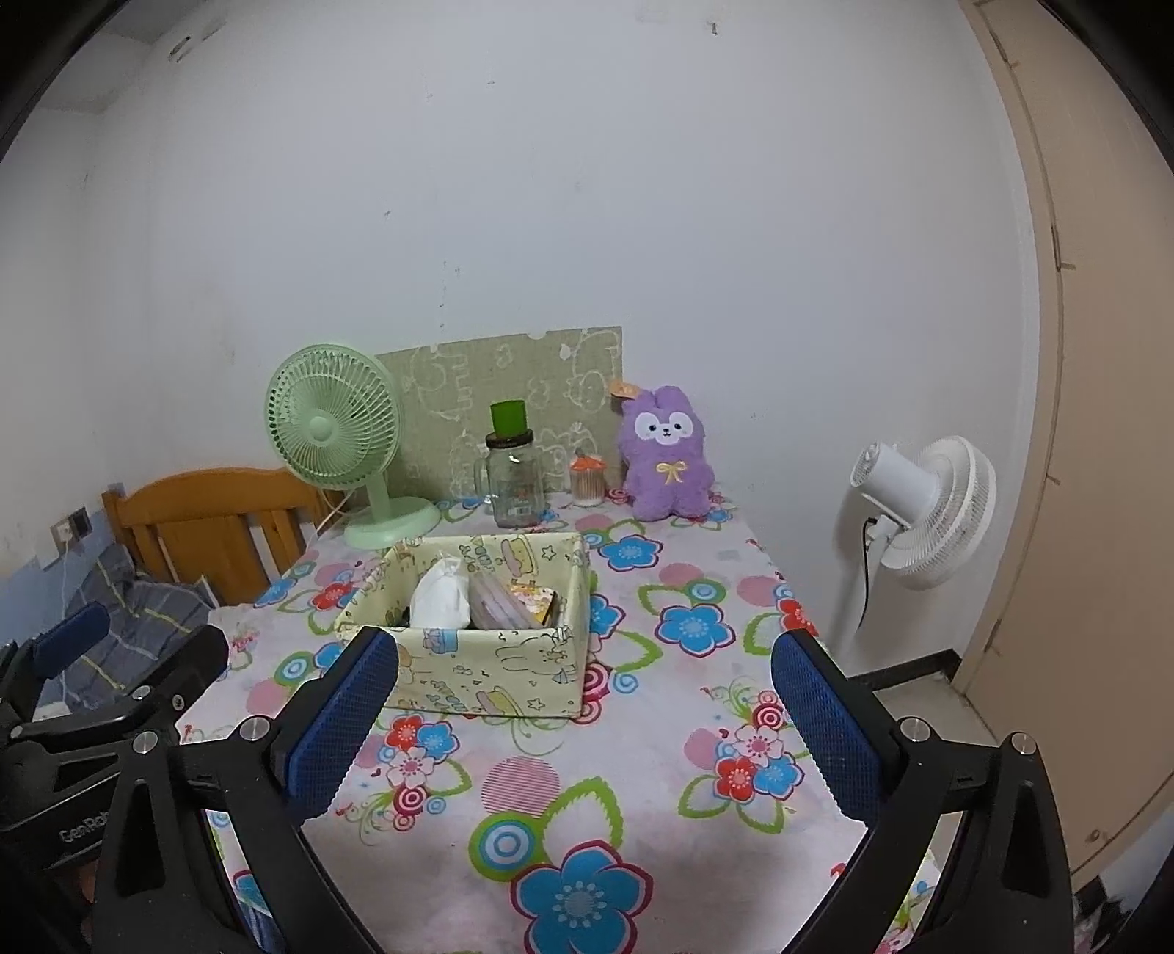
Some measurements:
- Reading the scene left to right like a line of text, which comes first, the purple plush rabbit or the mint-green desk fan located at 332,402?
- The mint-green desk fan
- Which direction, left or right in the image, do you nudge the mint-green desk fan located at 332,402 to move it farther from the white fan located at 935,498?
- Left
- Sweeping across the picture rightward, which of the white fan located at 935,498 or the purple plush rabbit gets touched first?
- The purple plush rabbit
